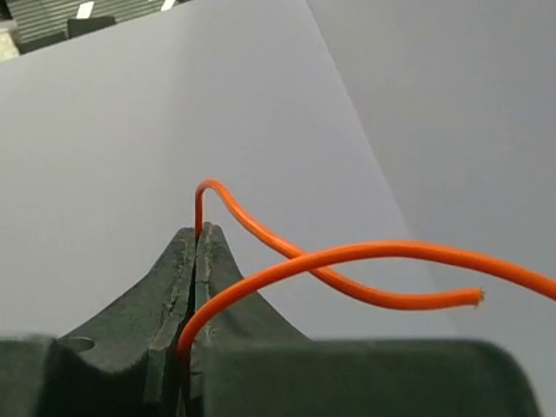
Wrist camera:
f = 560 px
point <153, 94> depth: 33 in.
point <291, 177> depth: 36 in.
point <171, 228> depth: 32 in.
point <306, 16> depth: 37 in.
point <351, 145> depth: 38 in.
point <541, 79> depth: 25 in.
